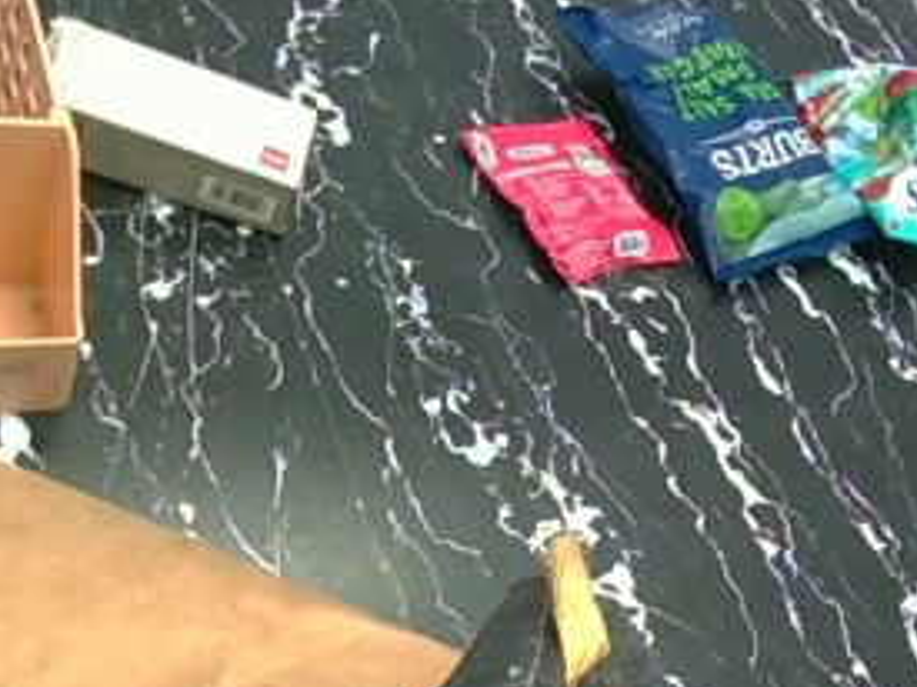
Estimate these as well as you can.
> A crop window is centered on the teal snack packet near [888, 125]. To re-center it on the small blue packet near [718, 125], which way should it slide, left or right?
left
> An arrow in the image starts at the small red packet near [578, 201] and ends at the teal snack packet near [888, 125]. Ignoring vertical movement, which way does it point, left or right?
right
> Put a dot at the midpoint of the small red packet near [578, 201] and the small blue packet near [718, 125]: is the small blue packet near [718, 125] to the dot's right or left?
right
